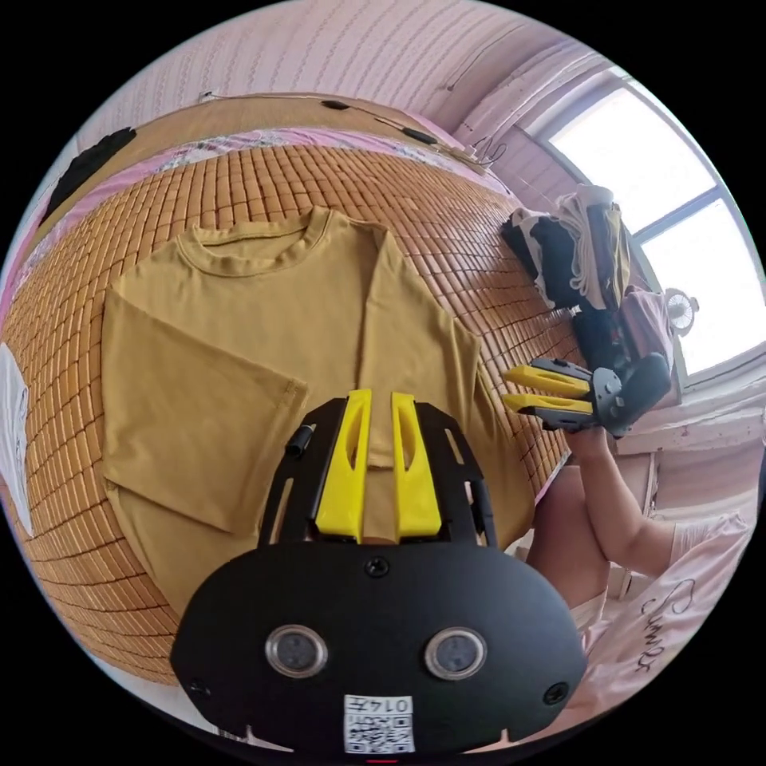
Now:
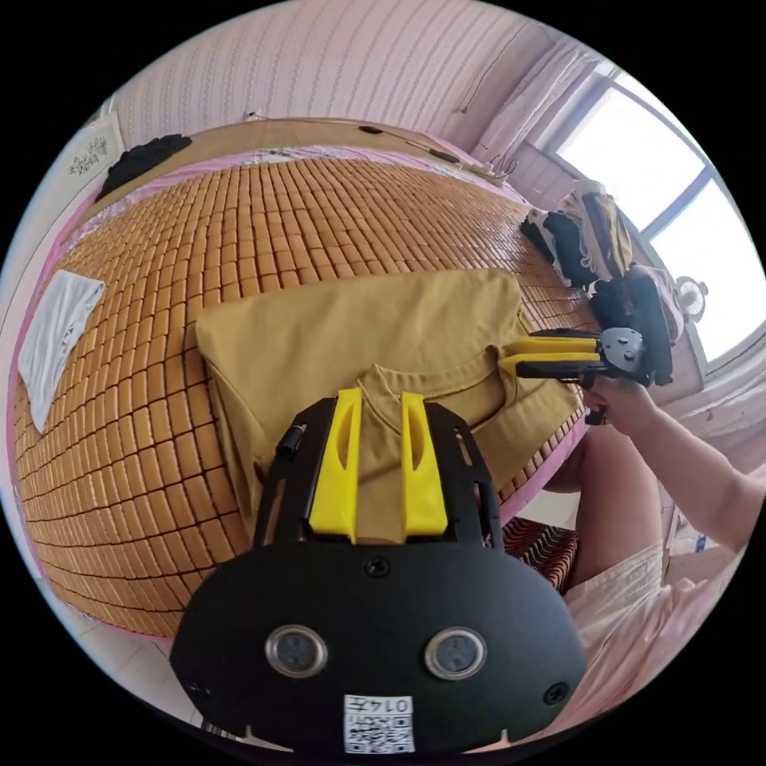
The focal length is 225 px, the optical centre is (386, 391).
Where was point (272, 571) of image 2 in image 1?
on the gripper
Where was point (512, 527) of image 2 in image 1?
hidden
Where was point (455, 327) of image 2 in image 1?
[385, 441]
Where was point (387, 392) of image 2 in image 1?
hidden
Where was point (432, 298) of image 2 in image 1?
hidden
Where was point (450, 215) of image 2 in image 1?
[409, 223]
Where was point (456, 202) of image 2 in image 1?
[421, 200]
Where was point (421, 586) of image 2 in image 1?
on the gripper
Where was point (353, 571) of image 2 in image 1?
on the gripper
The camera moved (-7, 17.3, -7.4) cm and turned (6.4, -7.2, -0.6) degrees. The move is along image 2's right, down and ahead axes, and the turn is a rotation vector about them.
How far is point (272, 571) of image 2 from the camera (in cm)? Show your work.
Match in image 1: it moves with the camera, so can't triangulate
Depth by eye ≈ 4.2 cm
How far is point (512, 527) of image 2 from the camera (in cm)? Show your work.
Match in image 1: hidden, so can't triangulate
Depth by eye ≈ 40.0 cm
